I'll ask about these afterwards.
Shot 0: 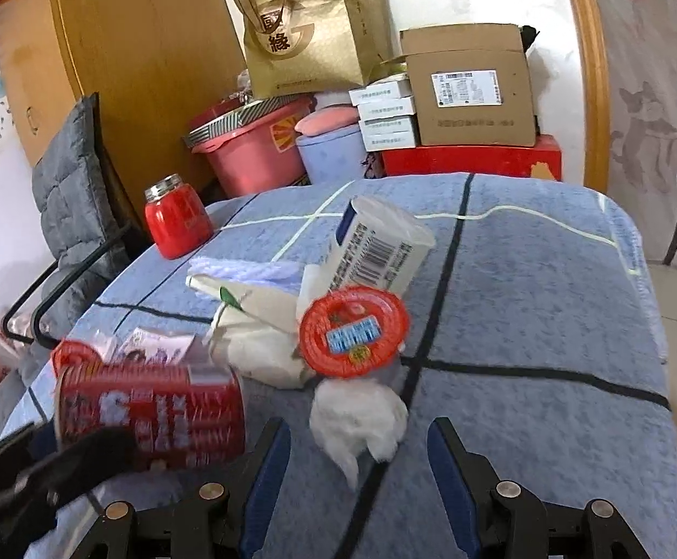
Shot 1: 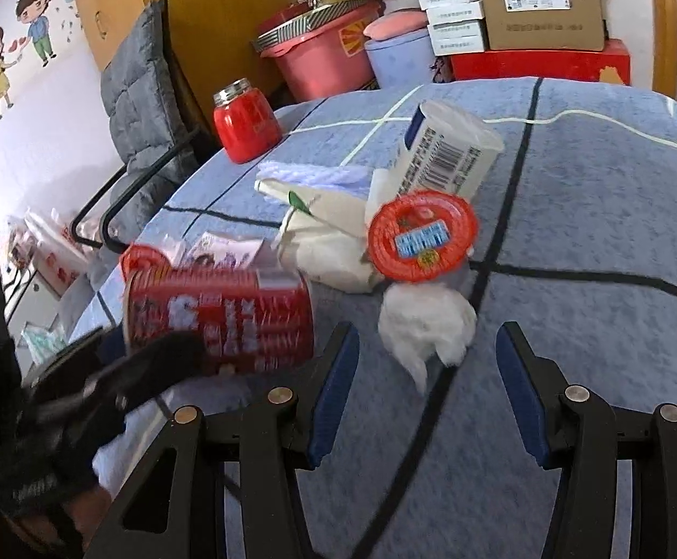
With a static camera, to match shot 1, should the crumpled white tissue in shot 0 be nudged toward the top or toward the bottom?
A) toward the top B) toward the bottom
A
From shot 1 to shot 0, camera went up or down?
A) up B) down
A
